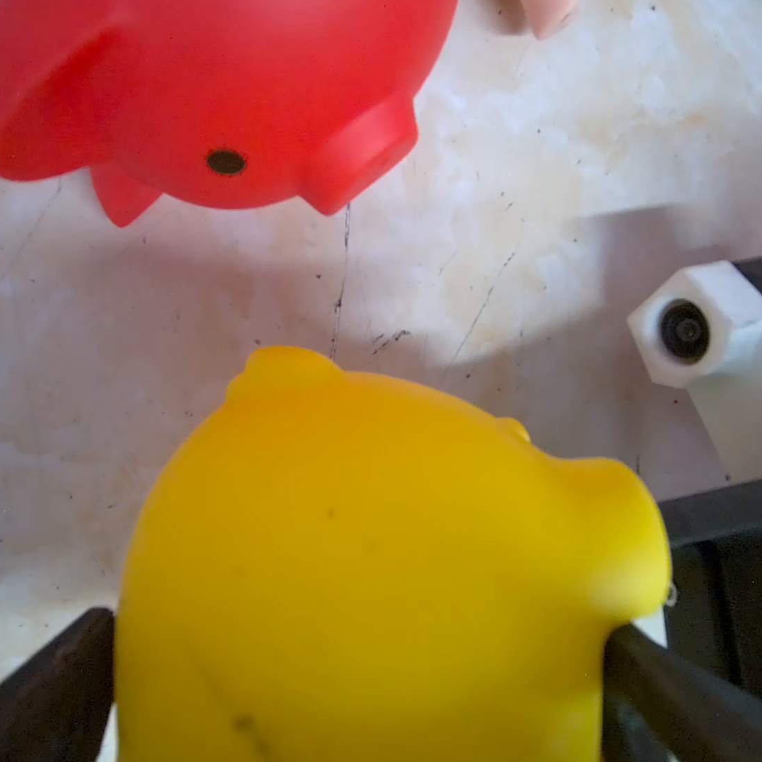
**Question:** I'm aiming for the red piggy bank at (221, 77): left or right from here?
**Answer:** The lateral correction needed for the red piggy bank at (221, 77) is to the left.

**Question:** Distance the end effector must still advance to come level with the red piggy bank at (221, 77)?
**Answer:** Looking down the gripper's axis, the fingertips are behind the red piggy bank at (221, 77) by 2.9 cm.

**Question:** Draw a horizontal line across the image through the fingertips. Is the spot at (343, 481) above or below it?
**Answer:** In the image, the spot at (343, 481) is above the fingertips.

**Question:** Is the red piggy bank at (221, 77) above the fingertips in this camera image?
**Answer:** Yes.

